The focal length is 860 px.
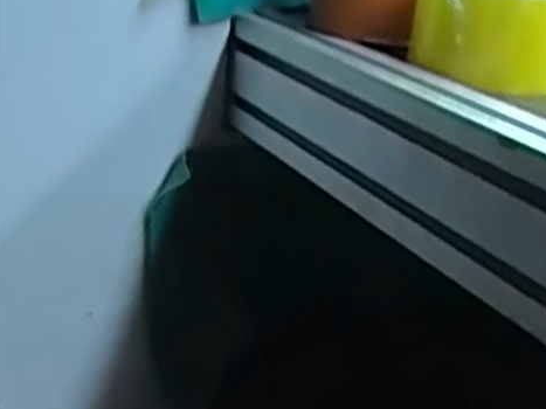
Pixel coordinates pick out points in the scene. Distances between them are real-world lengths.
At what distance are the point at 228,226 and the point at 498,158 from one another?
31.5cm

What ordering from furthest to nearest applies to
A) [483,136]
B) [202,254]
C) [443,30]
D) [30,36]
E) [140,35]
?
1. [202,254]
2. [140,35]
3. [30,36]
4. [443,30]
5. [483,136]

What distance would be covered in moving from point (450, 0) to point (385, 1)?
10.4 centimetres

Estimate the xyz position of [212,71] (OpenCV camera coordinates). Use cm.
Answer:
(-4.4, -9.5, 62.0)

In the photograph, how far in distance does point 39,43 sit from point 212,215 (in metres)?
0.181

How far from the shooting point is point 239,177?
2.120 feet

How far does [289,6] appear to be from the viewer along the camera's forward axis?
63.1 centimetres

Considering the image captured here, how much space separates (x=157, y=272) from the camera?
680mm

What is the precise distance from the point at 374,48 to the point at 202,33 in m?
0.126

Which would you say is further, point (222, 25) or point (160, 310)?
point (160, 310)

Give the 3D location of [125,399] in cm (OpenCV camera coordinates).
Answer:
(-12.6, 16.7, 72.7)

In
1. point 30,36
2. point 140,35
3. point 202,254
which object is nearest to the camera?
point 30,36

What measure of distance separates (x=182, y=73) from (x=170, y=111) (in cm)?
2.9

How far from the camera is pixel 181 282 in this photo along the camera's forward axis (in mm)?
692

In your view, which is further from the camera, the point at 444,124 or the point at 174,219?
the point at 174,219

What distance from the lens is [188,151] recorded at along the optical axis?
24.30 inches

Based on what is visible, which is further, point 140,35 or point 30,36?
point 140,35

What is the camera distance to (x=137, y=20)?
592mm

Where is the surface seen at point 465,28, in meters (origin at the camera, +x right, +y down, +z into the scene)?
(0.106, -0.096, 0.478)

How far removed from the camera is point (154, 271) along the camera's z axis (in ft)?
2.229

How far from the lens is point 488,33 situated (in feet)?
1.562

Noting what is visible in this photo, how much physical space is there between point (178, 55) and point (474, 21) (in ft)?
0.721

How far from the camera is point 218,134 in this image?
626 millimetres
